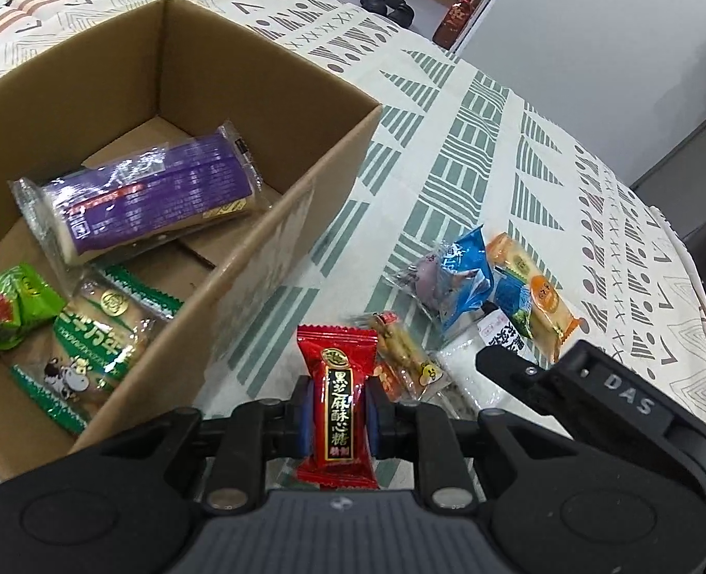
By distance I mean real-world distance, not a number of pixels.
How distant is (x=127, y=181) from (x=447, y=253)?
0.166 meters

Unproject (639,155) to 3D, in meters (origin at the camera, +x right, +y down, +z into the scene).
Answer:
(1.161, -0.534, 1.164)

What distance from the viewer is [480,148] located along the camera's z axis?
0.360 meters

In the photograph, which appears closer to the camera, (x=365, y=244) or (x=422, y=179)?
(x=365, y=244)

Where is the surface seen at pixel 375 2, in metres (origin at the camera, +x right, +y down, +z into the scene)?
(0.116, -1.294, 1.397)

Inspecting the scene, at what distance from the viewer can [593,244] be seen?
1.165ft

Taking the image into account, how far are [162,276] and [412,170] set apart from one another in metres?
0.211

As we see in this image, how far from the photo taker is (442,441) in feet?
0.261

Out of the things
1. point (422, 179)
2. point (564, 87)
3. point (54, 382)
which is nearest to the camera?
point (54, 382)

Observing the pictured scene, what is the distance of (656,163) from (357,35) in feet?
4.756

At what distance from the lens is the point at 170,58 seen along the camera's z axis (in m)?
0.183

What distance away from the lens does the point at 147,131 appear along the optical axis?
211 millimetres

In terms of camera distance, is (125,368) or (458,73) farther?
(458,73)

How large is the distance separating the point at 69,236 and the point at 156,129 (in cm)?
12.8

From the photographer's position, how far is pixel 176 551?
1.67 inches

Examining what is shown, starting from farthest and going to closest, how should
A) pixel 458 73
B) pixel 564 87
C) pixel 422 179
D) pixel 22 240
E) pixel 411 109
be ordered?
pixel 564 87 → pixel 458 73 → pixel 411 109 → pixel 422 179 → pixel 22 240

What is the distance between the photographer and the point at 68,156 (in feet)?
0.549

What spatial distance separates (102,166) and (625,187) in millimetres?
640

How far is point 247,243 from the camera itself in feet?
0.339

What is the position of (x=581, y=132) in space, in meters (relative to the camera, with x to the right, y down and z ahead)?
(0.914, -0.616, 1.239)

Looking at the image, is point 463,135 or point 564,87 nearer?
point 463,135

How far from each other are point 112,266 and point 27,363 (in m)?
0.066

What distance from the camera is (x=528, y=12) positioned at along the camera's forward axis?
99.4cm
